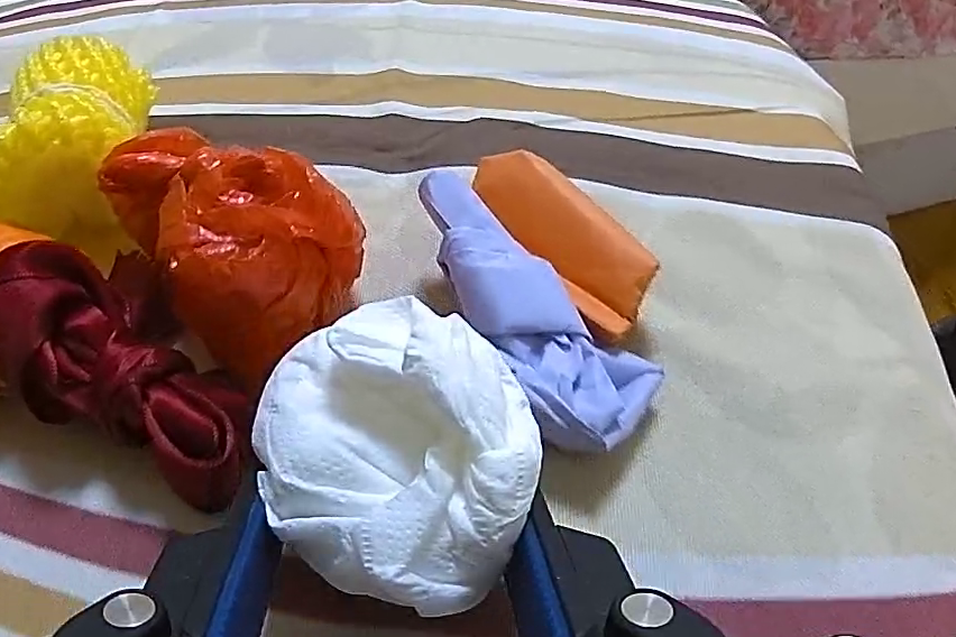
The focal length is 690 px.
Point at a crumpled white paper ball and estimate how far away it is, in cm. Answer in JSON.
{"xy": [403, 437], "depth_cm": 10.1}
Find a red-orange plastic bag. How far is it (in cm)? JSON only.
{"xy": [240, 236], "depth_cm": 13.3}
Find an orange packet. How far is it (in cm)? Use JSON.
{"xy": [560, 230], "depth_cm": 16.1}
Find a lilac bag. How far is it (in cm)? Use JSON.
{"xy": [526, 303], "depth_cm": 14.1}
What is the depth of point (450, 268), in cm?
15.1
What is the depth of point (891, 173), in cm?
100.1
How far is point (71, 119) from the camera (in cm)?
16.4
